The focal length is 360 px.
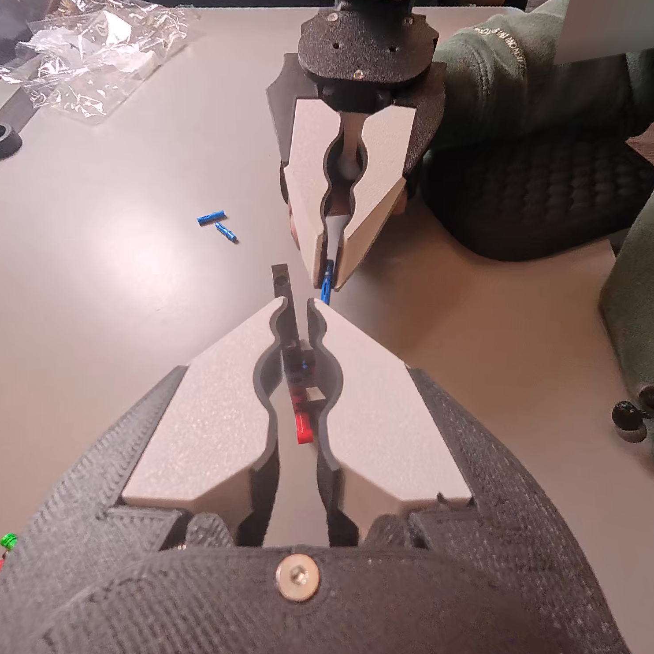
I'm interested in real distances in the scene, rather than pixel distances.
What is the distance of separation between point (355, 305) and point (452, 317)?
6.8 cm

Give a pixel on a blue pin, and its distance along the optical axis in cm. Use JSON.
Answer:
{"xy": [327, 282], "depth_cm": 17.7}

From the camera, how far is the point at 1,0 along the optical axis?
1.313 feet

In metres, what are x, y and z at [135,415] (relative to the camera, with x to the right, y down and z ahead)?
(-0.044, 0.020, 0.077)

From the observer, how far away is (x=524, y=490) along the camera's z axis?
0.224 ft

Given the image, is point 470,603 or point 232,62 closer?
point 470,603

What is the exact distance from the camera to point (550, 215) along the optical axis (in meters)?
0.28

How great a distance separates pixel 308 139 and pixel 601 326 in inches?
8.97

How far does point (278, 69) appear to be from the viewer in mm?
428

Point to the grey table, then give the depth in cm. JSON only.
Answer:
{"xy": [115, 287], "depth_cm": 26.4}

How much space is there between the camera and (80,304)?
0.839ft

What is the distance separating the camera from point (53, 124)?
14.67 inches

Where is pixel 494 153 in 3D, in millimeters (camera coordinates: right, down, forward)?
(140, -147, 319)

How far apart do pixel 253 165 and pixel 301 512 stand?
0.30 metres

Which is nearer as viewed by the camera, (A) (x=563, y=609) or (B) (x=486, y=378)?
(A) (x=563, y=609)

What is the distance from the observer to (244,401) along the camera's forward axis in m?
0.08

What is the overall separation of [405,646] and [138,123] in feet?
1.55

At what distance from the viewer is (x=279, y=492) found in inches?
7.71

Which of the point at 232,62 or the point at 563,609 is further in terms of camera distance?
the point at 232,62
